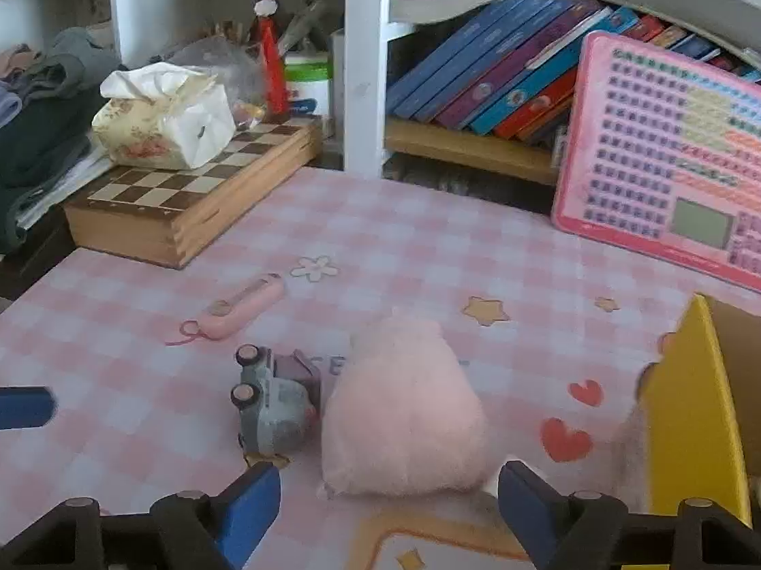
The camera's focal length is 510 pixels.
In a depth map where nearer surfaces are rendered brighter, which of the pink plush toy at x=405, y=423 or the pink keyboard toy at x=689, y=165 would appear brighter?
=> The pink plush toy
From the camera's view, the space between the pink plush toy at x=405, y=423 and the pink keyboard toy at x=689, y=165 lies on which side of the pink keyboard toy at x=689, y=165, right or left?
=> Left
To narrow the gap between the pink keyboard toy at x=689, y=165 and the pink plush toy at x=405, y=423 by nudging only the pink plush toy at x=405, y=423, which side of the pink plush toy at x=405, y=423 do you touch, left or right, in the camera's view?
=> Left
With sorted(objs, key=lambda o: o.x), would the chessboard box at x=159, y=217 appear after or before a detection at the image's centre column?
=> Before
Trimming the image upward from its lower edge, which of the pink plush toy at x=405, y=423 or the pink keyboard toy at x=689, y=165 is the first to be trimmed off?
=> The pink plush toy
